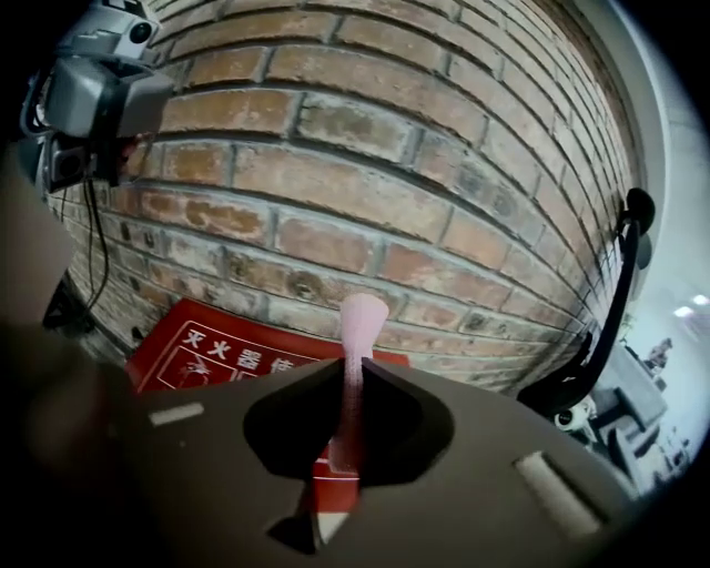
does the point at (241, 367) sit closer to the lens than the point at (435, 302) does
True or false?
Answer:
true
does the point at (236, 180) sit closer to the lens than the point at (210, 253) does
True or false?
Answer:
true
How far away does the point at (315, 263) sit from the point where this was shot? A rough figure will do. Don't use digits.
Answer:
seven inches
How far is the point at (284, 247) from me, looking through this camera? A rough figure will do. Don't use digits.
Answer:
seven inches
The point at (201, 233) is how far from the camera? A rough figure will do. Don't use digits.
Answer:
six inches
Distance from the point at (315, 263) to the point at (236, 180)? A rough figure will do. Don't use digits.
Answer:
five inches
